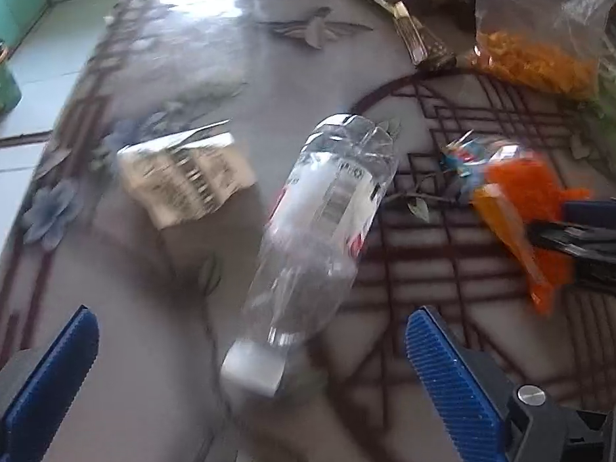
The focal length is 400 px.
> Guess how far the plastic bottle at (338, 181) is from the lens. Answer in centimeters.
22.5 cm.
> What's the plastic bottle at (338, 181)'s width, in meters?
0.055 m.
